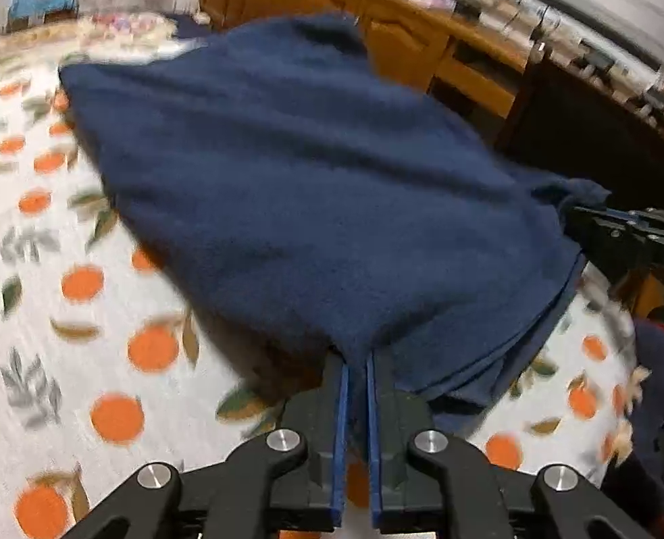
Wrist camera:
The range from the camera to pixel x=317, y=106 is 240 millimeters.
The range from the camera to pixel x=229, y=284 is 156 millimeters.
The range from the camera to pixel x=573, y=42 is 1049 millimeters.
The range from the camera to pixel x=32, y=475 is 112 millimeters.
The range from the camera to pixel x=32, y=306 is 156 millimeters.
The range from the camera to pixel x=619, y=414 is 209 millimeters.
